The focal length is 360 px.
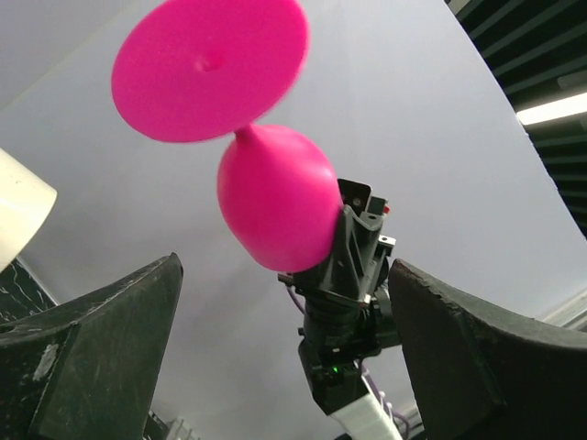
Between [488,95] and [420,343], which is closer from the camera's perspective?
[420,343]

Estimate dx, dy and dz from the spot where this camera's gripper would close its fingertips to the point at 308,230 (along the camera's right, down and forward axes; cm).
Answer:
(1.5, -1.4, 6.9)

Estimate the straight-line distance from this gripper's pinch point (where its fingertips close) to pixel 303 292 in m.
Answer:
0.163

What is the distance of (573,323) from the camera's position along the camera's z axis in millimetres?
734

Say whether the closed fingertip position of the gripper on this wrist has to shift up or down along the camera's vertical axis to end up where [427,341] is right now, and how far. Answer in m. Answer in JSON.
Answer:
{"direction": "down", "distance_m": 0.018}

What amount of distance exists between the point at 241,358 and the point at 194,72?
0.735m

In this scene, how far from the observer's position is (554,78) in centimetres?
228.1

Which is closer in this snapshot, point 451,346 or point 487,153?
point 451,346

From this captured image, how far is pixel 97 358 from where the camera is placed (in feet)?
0.291

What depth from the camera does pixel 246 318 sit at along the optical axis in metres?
0.754

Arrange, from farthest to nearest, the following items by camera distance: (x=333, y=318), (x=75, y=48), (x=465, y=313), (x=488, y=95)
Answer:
(x=75, y=48)
(x=488, y=95)
(x=333, y=318)
(x=465, y=313)

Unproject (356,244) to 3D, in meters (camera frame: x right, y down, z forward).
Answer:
(0.052, 0.016, 0.271)

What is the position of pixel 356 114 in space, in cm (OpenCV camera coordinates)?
(13.0, -20.4, 67.3)

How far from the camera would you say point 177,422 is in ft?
2.580

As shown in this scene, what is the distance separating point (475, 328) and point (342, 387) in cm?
33.8

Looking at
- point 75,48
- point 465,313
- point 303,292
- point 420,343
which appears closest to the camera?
point 465,313

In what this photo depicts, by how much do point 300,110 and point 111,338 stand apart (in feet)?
2.092

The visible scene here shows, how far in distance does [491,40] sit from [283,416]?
2875 millimetres

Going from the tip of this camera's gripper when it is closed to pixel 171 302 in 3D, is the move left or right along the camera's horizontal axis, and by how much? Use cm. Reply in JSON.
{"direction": "left", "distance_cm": 4.4}

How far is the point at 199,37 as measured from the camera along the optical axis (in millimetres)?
122

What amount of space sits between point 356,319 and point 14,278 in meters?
0.662

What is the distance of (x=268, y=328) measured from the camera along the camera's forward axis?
75.4 cm

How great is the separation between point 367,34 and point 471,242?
1.458 ft

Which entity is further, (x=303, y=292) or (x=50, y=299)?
(x=50, y=299)

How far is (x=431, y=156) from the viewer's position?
676 mm

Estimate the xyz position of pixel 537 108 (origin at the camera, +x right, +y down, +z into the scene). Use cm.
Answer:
(174.6, -79.4, 246.7)

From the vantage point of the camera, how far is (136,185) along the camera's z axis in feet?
2.396
